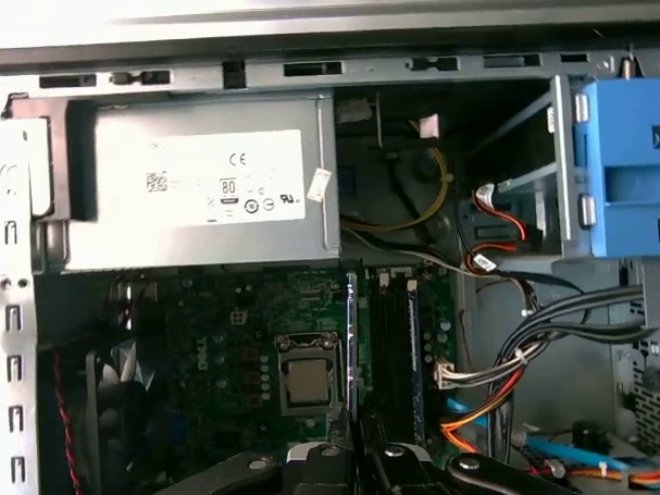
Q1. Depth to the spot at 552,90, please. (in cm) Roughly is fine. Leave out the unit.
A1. 21

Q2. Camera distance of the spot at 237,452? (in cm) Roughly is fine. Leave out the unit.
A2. 34

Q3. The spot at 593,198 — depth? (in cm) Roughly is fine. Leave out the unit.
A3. 20

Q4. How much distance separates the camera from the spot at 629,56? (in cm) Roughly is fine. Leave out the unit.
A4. 20

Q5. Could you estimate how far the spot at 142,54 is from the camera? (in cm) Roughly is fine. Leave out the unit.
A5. 19

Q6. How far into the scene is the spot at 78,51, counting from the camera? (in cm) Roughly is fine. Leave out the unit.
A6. 19

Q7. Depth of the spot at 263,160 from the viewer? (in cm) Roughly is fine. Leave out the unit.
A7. 20

